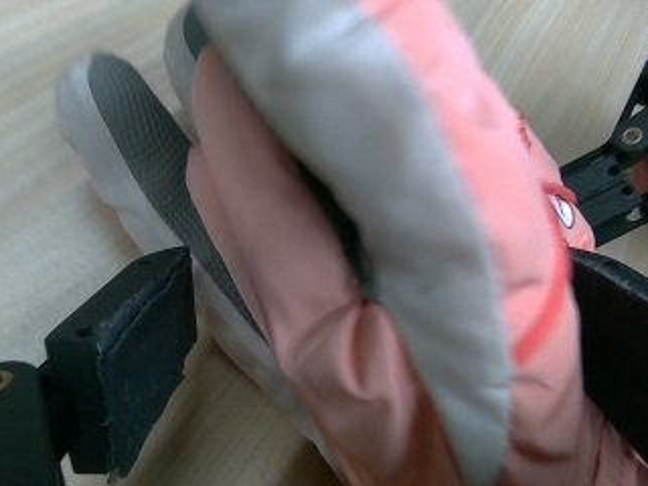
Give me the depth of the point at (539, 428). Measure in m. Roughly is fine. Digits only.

0.07

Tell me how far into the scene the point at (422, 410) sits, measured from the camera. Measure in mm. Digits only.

70

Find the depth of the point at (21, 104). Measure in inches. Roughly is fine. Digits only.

5

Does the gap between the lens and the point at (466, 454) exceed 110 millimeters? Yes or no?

No.

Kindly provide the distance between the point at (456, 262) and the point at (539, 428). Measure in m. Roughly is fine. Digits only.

0.03

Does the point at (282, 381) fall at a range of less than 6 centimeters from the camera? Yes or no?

No.

